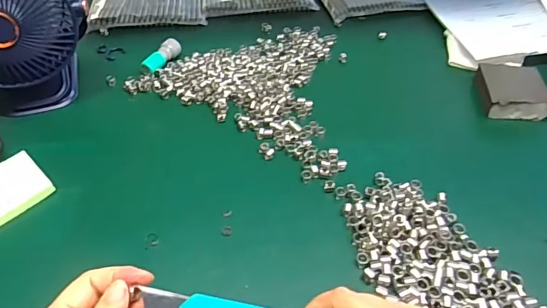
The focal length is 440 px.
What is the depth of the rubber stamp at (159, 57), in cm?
59.1
